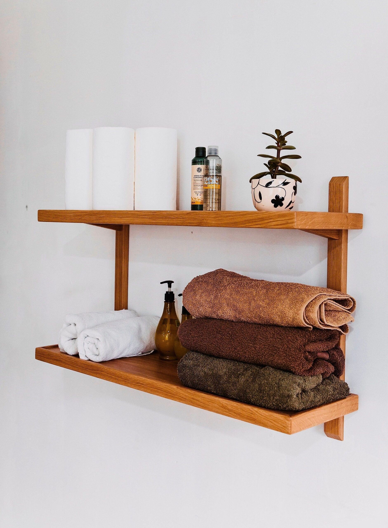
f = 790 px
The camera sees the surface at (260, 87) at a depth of 80.9 in.
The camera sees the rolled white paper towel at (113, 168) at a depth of 84.4 in.
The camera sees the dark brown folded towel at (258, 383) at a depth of 70.2 in.
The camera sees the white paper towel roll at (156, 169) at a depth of 83.7 in.
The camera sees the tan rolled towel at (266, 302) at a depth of 72.2 in.
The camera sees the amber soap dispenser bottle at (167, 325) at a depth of 85.6 in.
